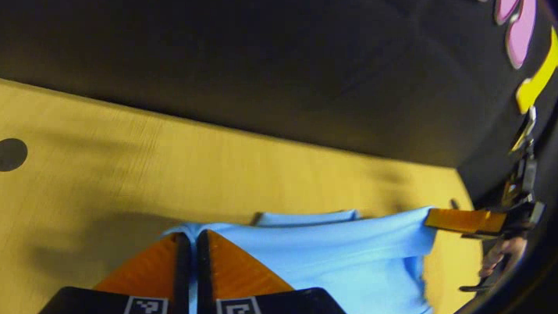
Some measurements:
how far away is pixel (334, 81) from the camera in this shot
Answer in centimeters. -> Its depth is about 25.8 centimeters.
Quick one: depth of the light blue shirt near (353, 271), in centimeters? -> Looks like 28.1 centimeters.
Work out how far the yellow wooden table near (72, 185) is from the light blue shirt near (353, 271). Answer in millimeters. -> Estimated: 361 millimeters.
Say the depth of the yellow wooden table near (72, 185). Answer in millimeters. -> 218 millimeters or so.
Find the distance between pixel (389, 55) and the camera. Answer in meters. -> I'd say 0.221 meters.
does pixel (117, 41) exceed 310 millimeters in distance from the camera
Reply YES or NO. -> NO
